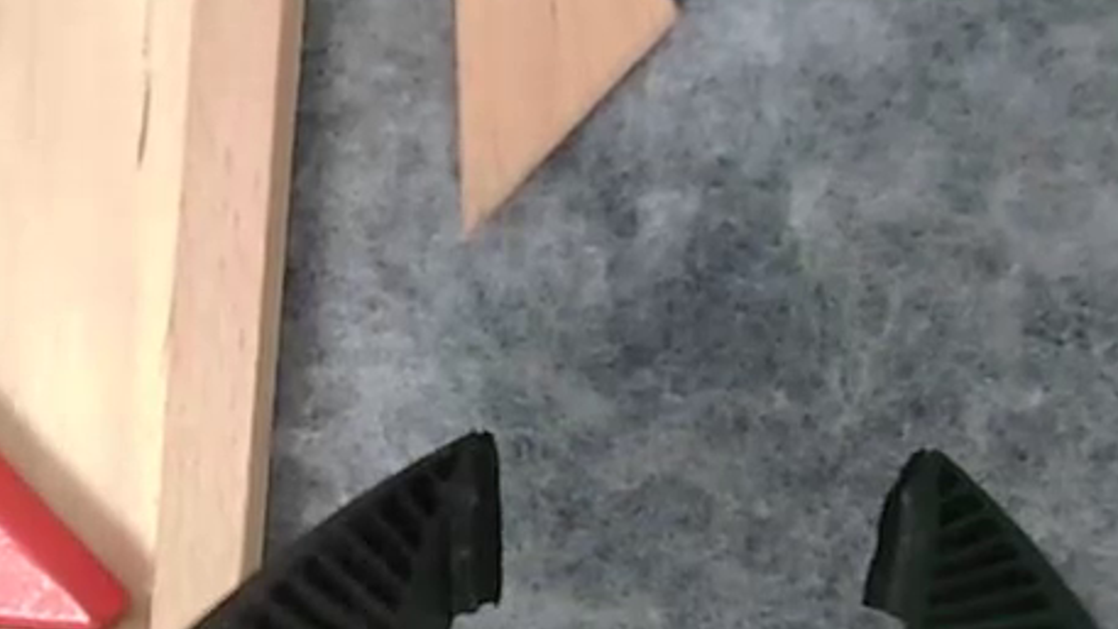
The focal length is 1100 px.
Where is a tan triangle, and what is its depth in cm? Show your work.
Position in the image: (559, 13)
Endpoints: (458, 12), (675, 5)
Apparent size = sqrt((675 - 458)^2 + (12 - 5)^2) = 217 px
Physical size: about 2.4 cm
Depth = focal length * physical size / apparent size = 1100 * 2.4 / 217 = 12.2 cm
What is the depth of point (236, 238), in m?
0.121
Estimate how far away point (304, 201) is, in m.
0.130
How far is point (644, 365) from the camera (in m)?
0.134
